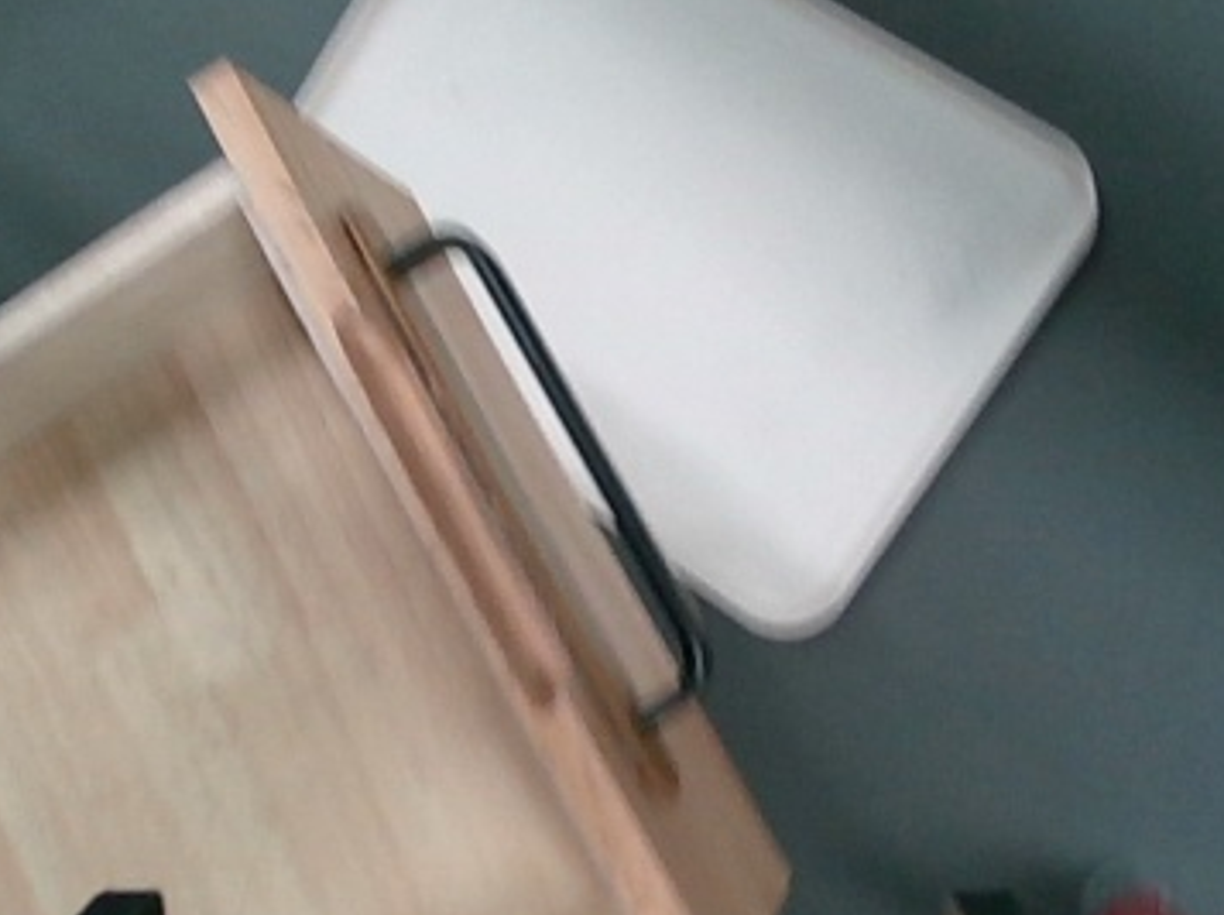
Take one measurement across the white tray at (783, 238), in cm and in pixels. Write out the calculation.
Real size: about 37.8 cm
Opposite edges: (334, 38), (969, 419)
Size in pixels = sqrt((969 - 334)^2 + (419 - 38)^2) = 741 px
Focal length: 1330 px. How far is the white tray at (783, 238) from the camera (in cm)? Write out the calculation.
Depth = focal length * real size / size in pixels = 1330 * 37.8 / 741 = 67.8 cm
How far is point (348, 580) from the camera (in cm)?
45.0
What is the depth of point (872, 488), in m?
0.63
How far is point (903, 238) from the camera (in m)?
0.63
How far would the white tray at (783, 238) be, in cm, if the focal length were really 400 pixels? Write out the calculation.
Depth = focal length * real size / size in pixels = 400 * 37.8 / 741 = 20.4 cm
